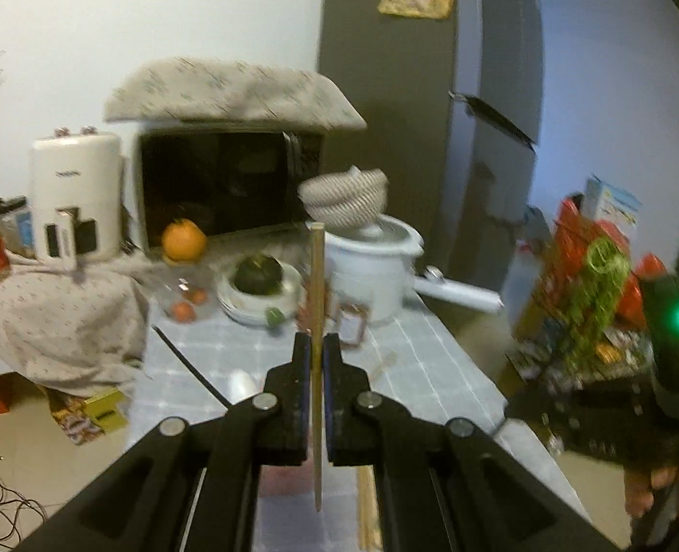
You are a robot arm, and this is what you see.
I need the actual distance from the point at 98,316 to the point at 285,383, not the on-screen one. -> 618mm
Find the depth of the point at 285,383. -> 86mm
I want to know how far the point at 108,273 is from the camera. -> 489mm
